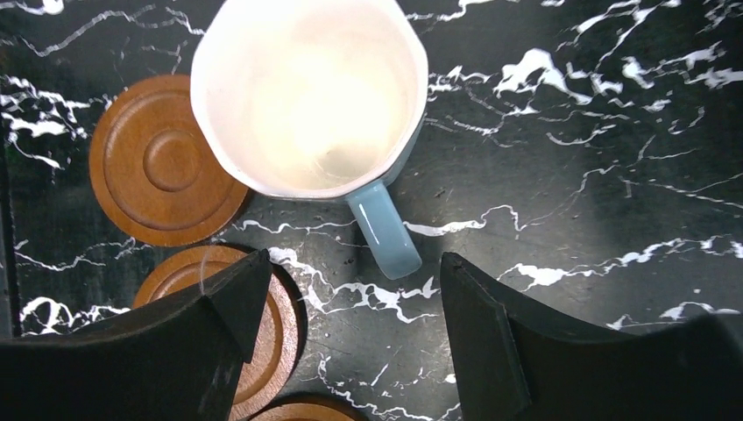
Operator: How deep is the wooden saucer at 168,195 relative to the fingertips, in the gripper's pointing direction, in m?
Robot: 0.084 metres.
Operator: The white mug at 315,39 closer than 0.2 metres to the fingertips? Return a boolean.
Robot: True
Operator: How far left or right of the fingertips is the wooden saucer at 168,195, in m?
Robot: Left 0.121 metres.
